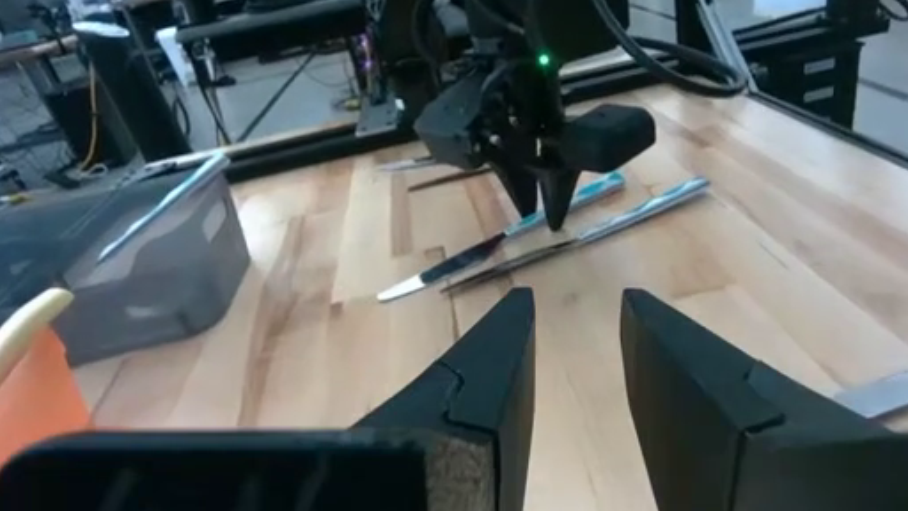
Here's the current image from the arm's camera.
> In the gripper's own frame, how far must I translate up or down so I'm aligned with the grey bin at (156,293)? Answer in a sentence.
The TCP, moving up or down in gripper coordinates to center on the grey bin at (156,293), needs to go 13.1cm down.
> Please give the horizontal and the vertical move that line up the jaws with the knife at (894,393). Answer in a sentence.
Move the gripper 16.1cm right and 11.4cm down.
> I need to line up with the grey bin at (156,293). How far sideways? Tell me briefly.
Approximately 26.5cm left.
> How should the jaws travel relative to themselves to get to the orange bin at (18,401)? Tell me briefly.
26.5cm left, 13.1cm down and 13.8cm forward in the hand's frame.
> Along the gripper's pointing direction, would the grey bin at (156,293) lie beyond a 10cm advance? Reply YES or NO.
YES
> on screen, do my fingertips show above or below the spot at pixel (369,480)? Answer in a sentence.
The fingertips appear above the spot at pixel (369,480) in the image.
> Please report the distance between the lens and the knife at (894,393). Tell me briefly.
Close to 26.4cm.
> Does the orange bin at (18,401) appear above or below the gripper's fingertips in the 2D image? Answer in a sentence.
The orange bin at (18,401) appears below the gripper's fingertips in the 2D image.
